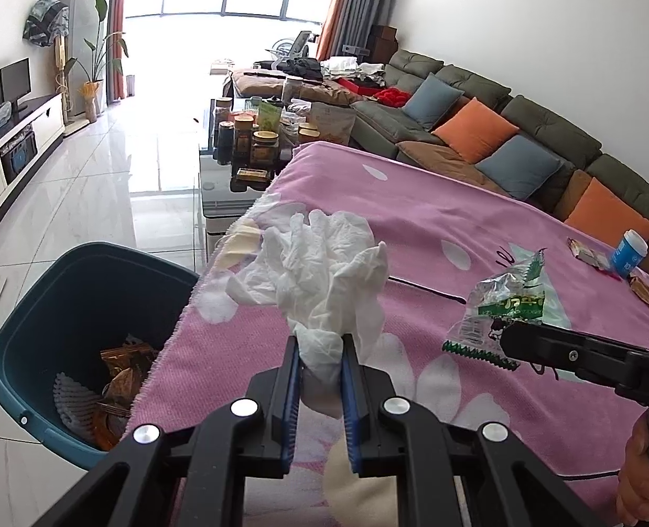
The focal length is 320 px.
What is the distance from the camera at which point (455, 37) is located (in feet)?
6.775

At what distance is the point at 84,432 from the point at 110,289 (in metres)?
0.158

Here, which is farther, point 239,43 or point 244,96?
point 239,43

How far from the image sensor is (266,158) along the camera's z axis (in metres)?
0.992

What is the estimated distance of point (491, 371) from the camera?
0.190 m

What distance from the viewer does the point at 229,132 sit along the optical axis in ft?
3.410

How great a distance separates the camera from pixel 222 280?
0.209 m

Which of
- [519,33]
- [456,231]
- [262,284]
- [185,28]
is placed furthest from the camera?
[185,28]

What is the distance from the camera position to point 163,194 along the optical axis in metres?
1.526

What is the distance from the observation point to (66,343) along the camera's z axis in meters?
0.249

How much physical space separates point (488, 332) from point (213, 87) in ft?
13.331

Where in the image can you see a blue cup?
[628,251]

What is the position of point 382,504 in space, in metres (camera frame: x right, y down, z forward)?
(0.027, 0.112, 0.117)

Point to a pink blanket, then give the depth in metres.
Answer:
(446, 250), 0.296 metres

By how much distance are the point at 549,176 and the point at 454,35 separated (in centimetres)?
171.6

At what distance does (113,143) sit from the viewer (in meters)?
1.884

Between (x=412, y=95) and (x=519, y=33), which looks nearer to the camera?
(x=519, y=33)

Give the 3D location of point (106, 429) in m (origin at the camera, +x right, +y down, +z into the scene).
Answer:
(-0.229, 0.177, 0.247)

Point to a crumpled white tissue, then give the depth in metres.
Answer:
[319, 265], 0.119 metres

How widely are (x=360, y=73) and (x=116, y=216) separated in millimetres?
2269
